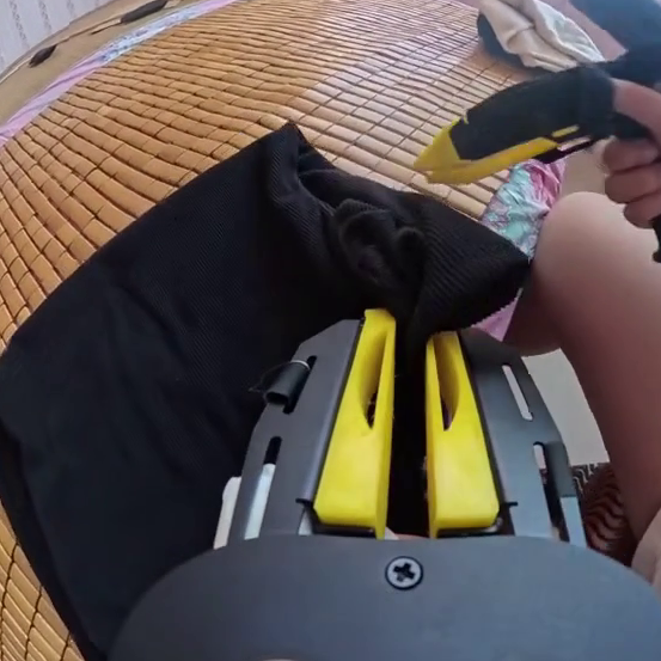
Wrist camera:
Prompt: How do the point at <568, 326> and the point at <513, 32> compare, which is closer to the camera?
Response: point at <568, 326>

Prompt: Would you say the point at <507, 508> or the point at <421, 72> is farther from the camera?
Response: point at <421, 72>

Prompt: What's the distance from my viewpoint to the point at <246, 494>? [m] Just the number.
Response: 0.070

Prompt: How far from the point at <507, 508> is the point at <568, 326>? [m] Just the number.
Response: 0.237

Prompt: what depth is the point at <208, 116> at
[m] Just the number.
Response: 0.337

Prompt: How far away from the viewer does the point at <354, 334> sit? [m] Just the number.
Response: 0.105

Prompt: How much is the distance from the point at <208, 116> to the point at <513, 32>? [m] Just the number.
Response: 0.459

